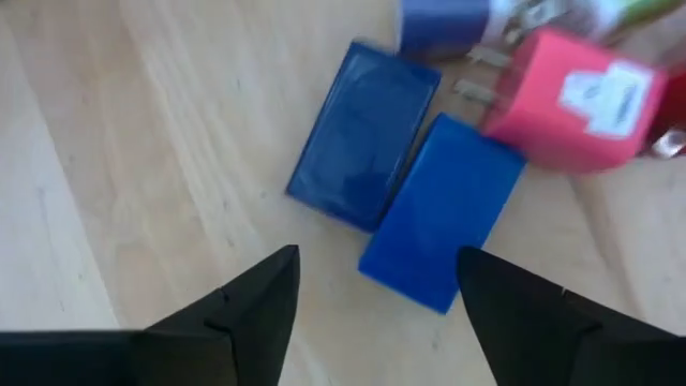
moving the gripper right: does that increase its distance from the pink plug-in charger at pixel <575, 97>?

Nope

Moving right, would the gripper be retreating from the small blue block at pixel <442, 216>?

Nope

up or down in the image to move the gripper toward the pink plug-in charger?

Up

Which direction in the image, down or up, should the small blue block at pixel <442, 216> be moved toward the pink plug-in charger?

Up

